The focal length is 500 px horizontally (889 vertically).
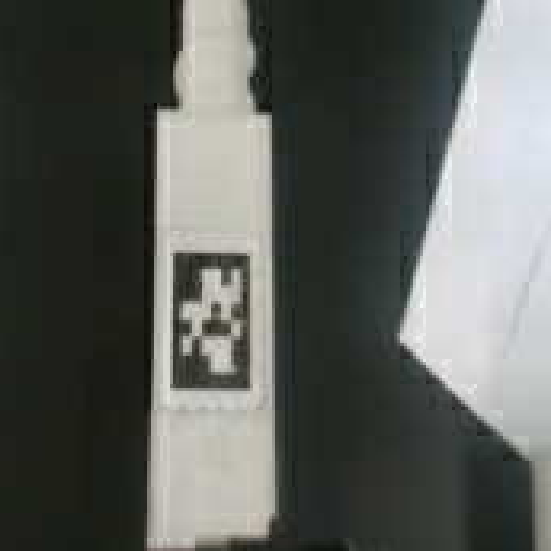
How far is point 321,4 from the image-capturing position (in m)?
0.18

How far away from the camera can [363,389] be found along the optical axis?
15.8 centimetres

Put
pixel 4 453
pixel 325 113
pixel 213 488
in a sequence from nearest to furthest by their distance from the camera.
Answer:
pixel 213 488, pixel 4 453, pixel 325 113

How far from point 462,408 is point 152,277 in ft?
0.33

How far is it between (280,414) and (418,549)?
4.6cm

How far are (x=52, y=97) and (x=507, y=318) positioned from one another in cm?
15.1

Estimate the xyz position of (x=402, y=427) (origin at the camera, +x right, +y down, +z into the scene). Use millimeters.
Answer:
(39, 26, 157)

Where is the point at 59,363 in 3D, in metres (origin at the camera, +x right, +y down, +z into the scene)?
(-0.065, 0.015, 0.149)

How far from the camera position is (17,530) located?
0.14 meters

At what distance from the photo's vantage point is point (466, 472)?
0.515 ft

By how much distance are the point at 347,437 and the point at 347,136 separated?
0.184ft

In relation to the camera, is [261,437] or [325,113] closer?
[261,437]

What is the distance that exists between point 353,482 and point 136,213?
8.2 cm

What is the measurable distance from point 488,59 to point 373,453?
88 millimetres

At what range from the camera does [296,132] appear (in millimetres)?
168

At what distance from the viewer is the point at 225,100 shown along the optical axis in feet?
0.47

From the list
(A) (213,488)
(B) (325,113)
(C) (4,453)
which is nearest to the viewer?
(A) (213,488)

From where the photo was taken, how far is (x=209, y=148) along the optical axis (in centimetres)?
13.4

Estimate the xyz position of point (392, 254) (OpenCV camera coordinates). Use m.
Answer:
(0.038, -0.004, 0.165)

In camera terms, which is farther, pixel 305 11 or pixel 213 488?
pixel 305 11

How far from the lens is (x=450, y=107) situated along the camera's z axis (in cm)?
17.6

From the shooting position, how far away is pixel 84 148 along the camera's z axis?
0.16 m
